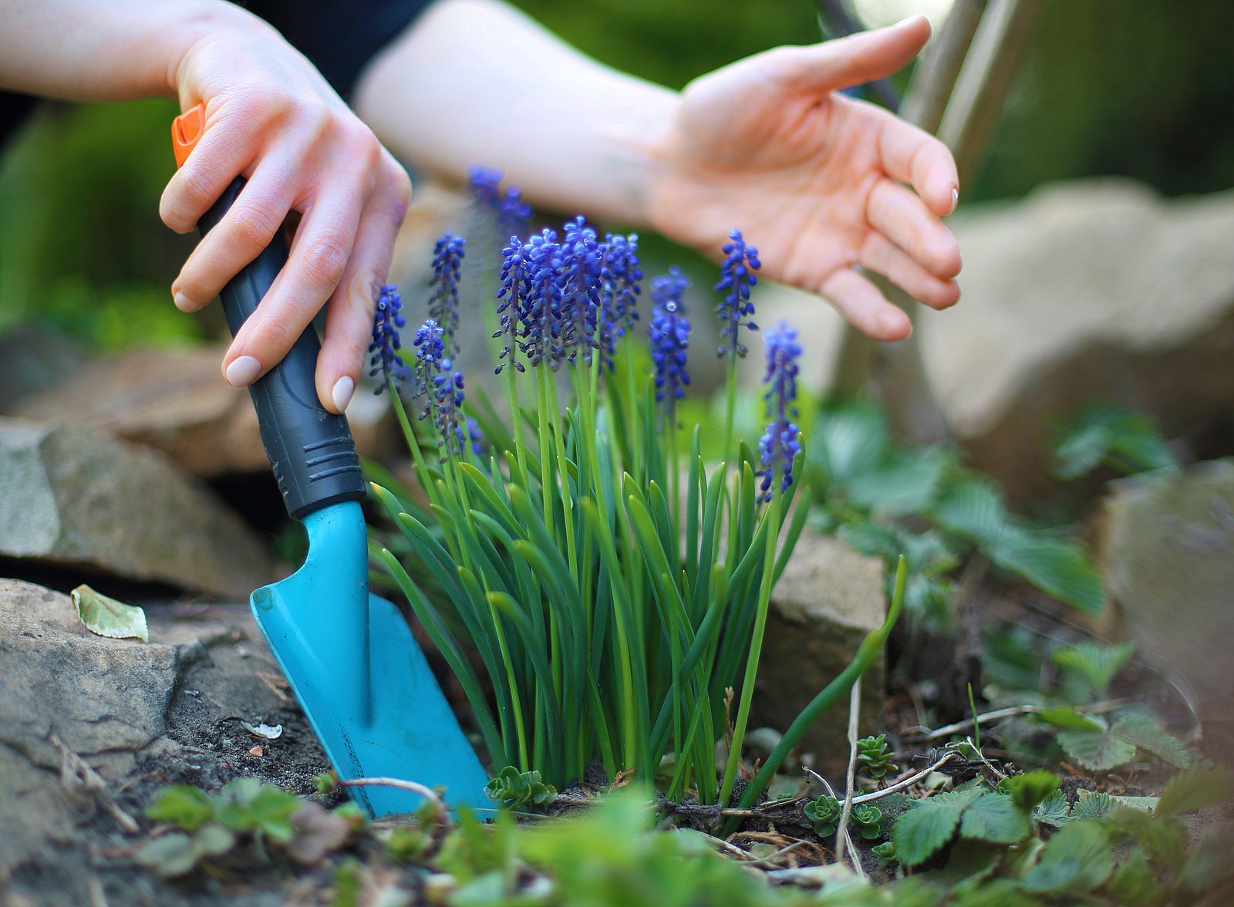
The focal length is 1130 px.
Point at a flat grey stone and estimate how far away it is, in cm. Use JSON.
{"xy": [820, 642], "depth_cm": 48.5}
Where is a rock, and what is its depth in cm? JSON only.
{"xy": [183, 409], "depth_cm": 64.5}
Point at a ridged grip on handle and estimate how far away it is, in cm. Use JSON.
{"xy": [291, 392], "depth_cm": 40.7}
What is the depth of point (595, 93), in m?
0.581
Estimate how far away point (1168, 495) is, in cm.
64.2
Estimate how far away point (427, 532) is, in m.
0.385
